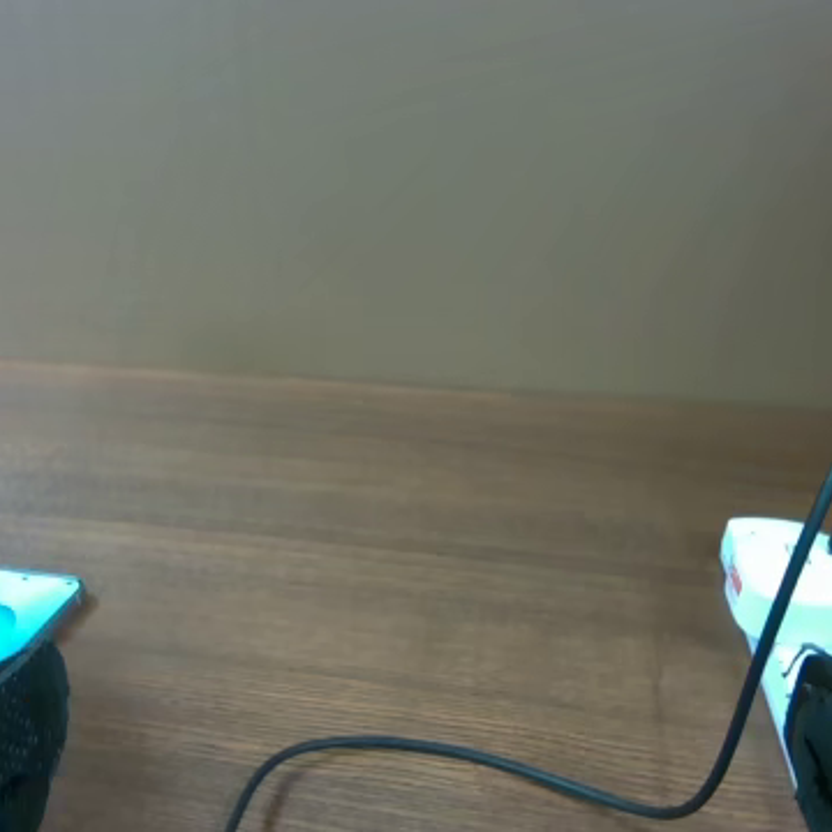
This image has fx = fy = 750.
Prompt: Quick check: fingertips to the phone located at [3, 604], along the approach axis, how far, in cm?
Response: Looks like 22.5 centimetres.

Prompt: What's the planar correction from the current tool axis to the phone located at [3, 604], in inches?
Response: Move 8.4 inches left and 6.7 inches down.

